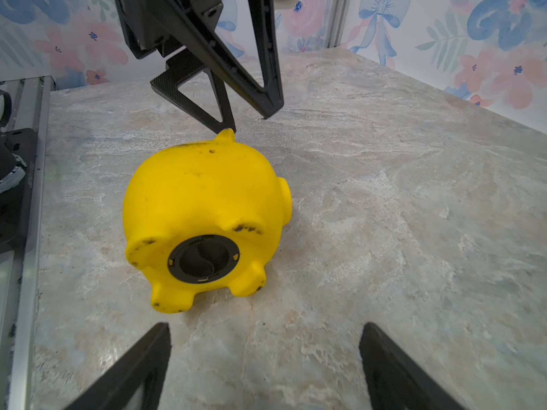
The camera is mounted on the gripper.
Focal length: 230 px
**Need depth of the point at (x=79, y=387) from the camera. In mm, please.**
141 mm

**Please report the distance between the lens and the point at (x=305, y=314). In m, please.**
0.182 m

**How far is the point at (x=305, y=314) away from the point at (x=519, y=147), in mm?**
442 mm

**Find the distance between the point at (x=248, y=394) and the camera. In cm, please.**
14.6 cm

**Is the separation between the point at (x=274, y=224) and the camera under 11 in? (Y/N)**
Y

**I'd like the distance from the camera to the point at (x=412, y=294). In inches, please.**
7.9 in

